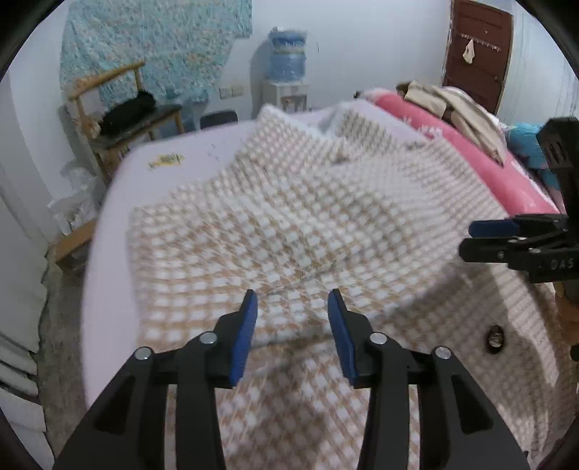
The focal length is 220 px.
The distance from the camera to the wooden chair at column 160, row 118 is 717 mm.
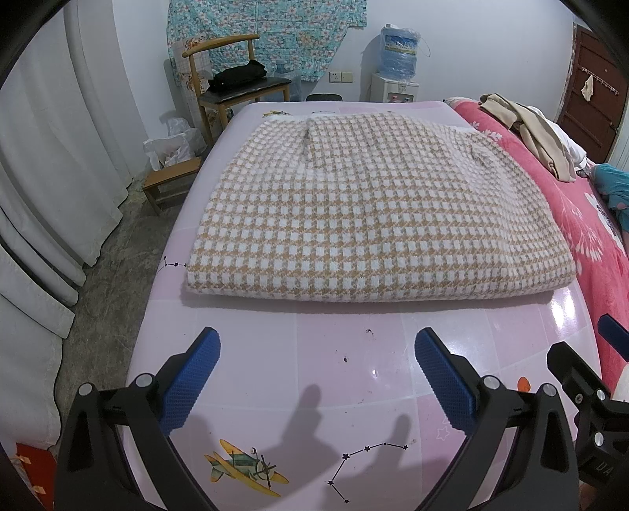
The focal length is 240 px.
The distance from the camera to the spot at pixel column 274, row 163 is 255 mm.
